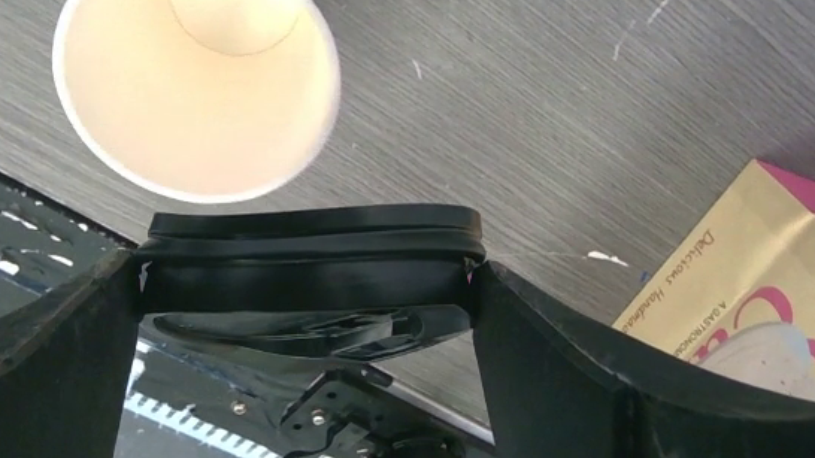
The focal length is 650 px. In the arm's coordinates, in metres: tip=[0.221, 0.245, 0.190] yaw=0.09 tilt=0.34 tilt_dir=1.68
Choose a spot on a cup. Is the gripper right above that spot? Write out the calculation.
Cup: pixel (197, 63)
Where the gripper would land: (305, 261)
Error right in the image ≈ -0.051 m
Error up in the image ≈ -0.007 m (as if seen from straight overhead; perspective puts the point's pixel above the landing spot)
Image right, in the arm's axes = (cos(yaw), sin(yaw)) = (cos(0.09), sin(0.09)) = (0.996, 0.090)
Image up, in the arm's axes = (-sin(yaw), cos(yaw)) = (-0.090, 0.996)
Move = error right · image right + error up · image up = -0.051 · (0.996, 0.090) + (-0.007) · (-0.090, 0.996) = (-0.050, -0.012) m
Target = tip + move = (0.221, 0.245) + (-0.050, -0.012) = (0.171, 0.233) m
Distance to move = √((-0.050)² + (-0.012)²) = 0.051 m
Lined up (within 0.02 m)? 0.051 ≥ 0.02, so no
